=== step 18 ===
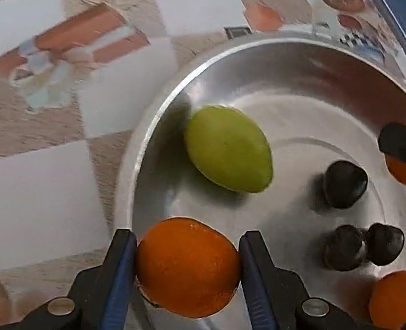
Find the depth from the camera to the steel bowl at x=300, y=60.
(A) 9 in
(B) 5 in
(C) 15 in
A
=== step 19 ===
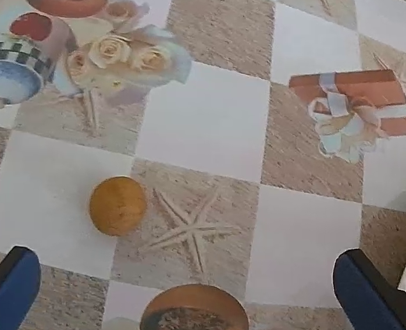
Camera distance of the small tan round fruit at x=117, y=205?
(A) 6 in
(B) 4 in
A
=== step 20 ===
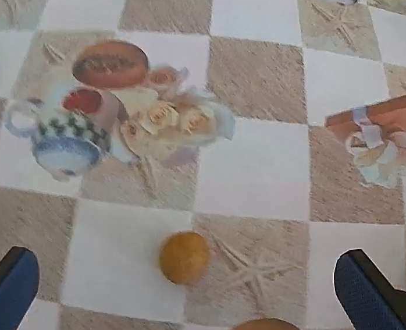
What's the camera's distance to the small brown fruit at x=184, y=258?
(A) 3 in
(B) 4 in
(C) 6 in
C
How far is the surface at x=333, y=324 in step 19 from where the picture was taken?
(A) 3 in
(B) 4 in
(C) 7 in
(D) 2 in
C
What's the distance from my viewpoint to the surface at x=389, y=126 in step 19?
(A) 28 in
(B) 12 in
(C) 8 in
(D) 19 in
C
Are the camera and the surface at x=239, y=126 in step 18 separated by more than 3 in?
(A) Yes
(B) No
A
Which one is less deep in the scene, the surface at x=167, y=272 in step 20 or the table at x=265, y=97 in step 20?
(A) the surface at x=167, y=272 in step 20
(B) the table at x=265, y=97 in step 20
A
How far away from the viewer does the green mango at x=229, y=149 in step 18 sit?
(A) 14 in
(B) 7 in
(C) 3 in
B
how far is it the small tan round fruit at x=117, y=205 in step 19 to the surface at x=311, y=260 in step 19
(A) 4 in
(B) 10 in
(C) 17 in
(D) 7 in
A
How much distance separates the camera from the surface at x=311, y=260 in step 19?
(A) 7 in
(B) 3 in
A
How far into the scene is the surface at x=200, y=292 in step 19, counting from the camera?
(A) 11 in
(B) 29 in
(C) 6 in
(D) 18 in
C
